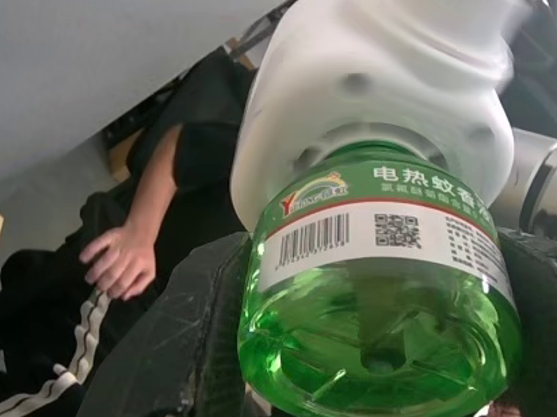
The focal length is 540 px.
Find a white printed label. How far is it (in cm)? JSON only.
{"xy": [367, 229], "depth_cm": 7.1}
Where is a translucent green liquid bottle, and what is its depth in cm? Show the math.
Location: (378, 324)
Edge pixels: (247, 285), (508, 285)
Size in pixels = 508 - 247 = 261 px
Physical size ≈ 3.7 cm
Distance from the camera = focal length · physical size / size in pixels = 540 · 3.7 / 261 = 7.7 cm
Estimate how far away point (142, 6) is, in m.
0.622
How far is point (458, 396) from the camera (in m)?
0.084
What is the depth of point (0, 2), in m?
0.513
